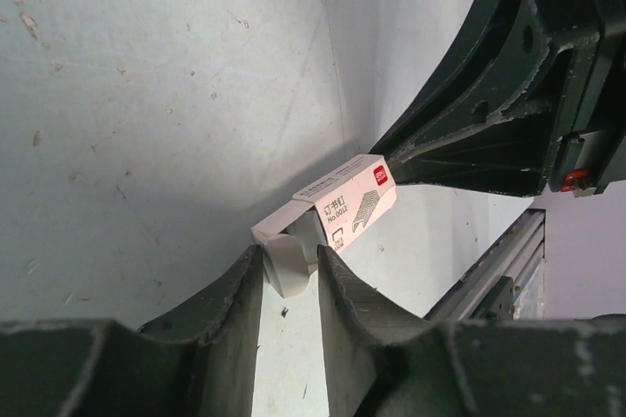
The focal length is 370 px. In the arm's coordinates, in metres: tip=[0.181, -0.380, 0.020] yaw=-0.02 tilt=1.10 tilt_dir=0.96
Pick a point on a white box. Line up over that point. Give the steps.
White box: at (330, 212)
Spot straight below the gripper: (289, 254)
Error right in the image ~ 0.021 m
Error up in the image ~ 0.015 m
Image right, in the arm's axes = (cos(yaw), sin(yaw)) = (cos(-0.02), sin(-0.02)) = (1.000, -0.020)
Image up, in the arm's axes = (-sin(yaw), cos(yaw)) = (0.020, 1.000)
Move = error right * image right + error up * image up = 0.021 * (1.000, -0.020) + 0.015 * (0.020, 1.000) = (0.021, 0.015) m
New position = tip + move = (0.181, -0.380) + (0.021, 0.015) = (0.202, -0.365) m
Length of the move = sqrt(0.021**2 + 0.015**2) = 0.026 m
Lined up before the move (within 0.02 m)? 0.026 >= 0.02, so no
